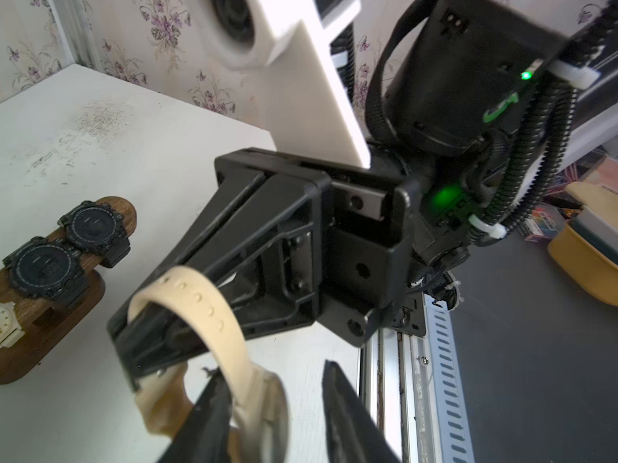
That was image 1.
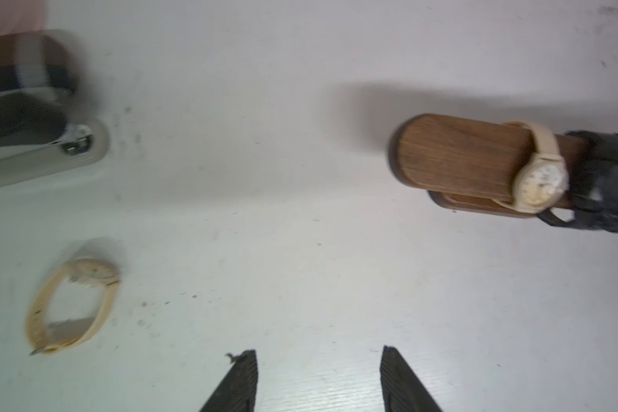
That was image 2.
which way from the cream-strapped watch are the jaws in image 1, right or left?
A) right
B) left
A) right

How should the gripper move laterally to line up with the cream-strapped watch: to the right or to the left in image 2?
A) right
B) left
A) right

